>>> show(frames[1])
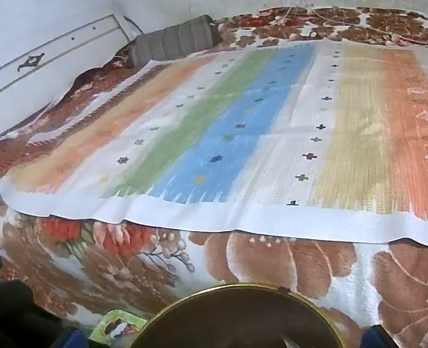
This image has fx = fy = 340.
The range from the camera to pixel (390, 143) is 0.454 m.
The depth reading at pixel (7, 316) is 0.126 m.
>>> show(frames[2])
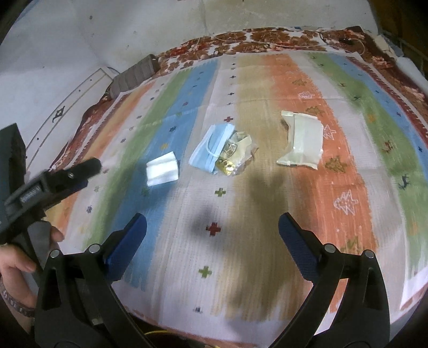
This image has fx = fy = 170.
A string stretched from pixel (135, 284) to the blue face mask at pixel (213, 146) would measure 0.258 m.
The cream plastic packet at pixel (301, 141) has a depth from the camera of 0.208 m.
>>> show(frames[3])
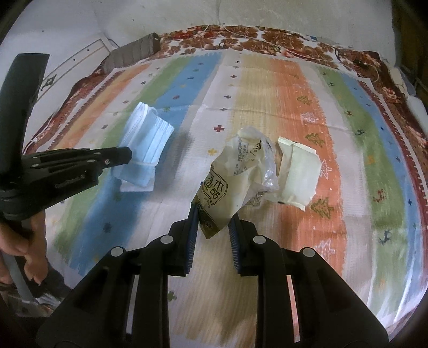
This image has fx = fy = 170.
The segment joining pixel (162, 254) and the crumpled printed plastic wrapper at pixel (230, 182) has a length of 0.056 m.
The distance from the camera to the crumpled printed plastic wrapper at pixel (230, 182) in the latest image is 0.098 m.
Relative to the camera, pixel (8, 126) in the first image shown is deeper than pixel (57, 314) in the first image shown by 0.318 m.
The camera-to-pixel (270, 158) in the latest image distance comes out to 0.094 m.
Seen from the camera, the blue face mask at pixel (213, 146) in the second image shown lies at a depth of 0.271 m.
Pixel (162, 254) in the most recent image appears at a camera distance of 0.066 m.
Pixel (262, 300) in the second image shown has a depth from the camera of 0.134 m.
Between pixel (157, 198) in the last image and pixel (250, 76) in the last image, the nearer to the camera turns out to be pixel (157, 198) in the last image.
